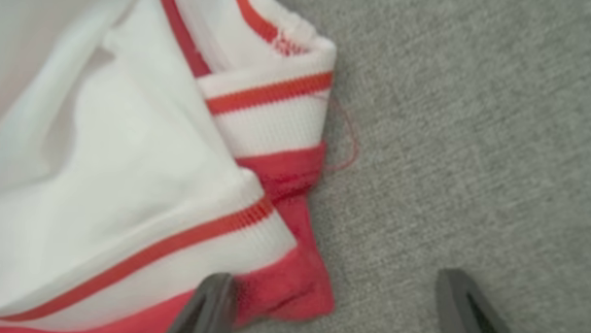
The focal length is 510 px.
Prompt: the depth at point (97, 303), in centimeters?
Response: 11.5 cm

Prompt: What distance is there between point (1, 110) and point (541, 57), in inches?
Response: 4.6 in

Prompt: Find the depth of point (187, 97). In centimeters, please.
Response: 11.3 cm

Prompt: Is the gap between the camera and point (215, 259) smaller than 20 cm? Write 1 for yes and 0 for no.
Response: 1

